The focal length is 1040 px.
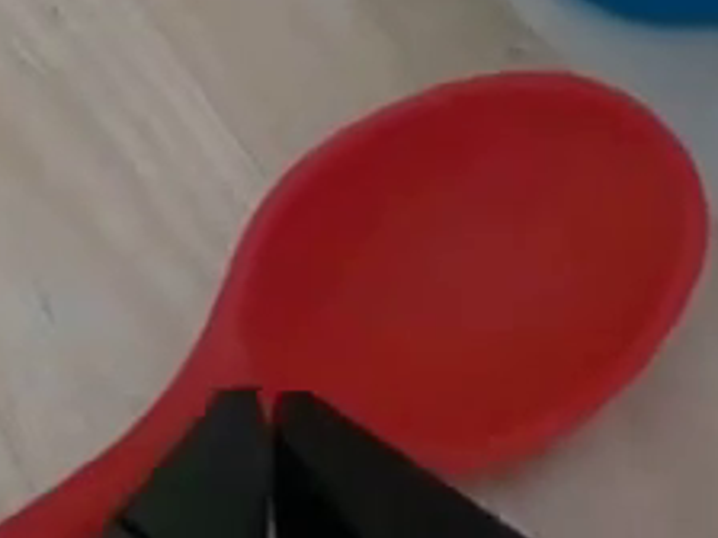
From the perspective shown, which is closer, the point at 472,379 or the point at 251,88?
the point at 472,379

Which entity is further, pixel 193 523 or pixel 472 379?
pixel 472 379

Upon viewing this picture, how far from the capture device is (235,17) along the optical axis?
0.504 feet

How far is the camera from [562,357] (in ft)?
0.398

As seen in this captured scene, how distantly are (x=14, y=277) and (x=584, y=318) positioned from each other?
0.227ft

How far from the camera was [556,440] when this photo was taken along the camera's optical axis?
12.7cm

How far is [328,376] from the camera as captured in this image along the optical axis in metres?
0.116

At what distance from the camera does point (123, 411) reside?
0.123 meters

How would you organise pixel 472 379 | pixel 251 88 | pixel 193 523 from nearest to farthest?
pixel 193 523 → pixel 472 379 → pixel 251 88

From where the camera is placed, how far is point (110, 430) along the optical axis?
4.78 inches

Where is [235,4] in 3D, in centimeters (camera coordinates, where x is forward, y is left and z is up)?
(15.5, 1.9, 4.0)

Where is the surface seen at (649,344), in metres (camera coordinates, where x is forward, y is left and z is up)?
(0.124, -0.031, -0.008)

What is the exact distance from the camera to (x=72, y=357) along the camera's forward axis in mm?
125

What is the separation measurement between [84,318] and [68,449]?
0.017m

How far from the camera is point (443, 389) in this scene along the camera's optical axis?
0.389ft

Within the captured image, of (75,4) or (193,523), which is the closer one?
(193,523)

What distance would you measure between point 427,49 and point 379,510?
92mm

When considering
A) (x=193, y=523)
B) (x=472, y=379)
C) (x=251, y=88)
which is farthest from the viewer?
(x=251, y=88)

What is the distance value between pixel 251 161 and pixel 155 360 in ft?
0.105

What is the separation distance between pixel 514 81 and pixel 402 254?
2.6cm

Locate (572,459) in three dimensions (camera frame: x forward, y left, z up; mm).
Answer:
(127, -24, -22)

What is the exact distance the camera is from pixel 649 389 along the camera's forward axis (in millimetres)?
134

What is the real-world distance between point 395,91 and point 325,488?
8.0 centimetres
